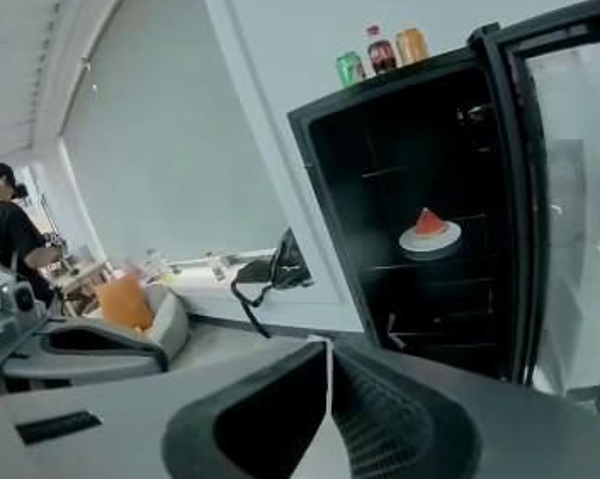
the surface at 323,185 further from lens than the surface at 517,55
Return a boolean.
Answer:
true
The surface at 177,360 vs the surface at 254,284, which is nearer the lens?
Answer:
the surface at 254,284
How far away does the surface at 233,318 sit from the point where this was shot? Round it.
Answer:
2.0 metres
Find the real distance, not the image one, between the surface at 254,284 and the surface at 323,185. Round it.
Answer:
1.1 metres
Identify whichever of the surface at 162,308 and the surface at 369,323 lies farther from the camera.
Answer:
the surface at 162,308
Measure how far the surface at 369,323 and the surface at 517,55 are from each other. Round it.
Answer:
0.6 metres
